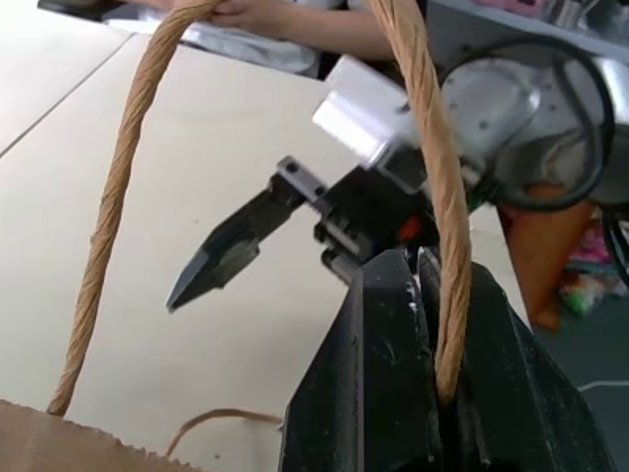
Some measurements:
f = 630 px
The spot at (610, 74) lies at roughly 11.5in from the camera.
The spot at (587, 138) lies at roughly 11.1in from the camera.
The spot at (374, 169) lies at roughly 9.9in from the camera.
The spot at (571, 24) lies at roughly 58.4in from the camera.
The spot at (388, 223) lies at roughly 10.0in from the camera.
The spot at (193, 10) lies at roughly 4.1in from the camera.
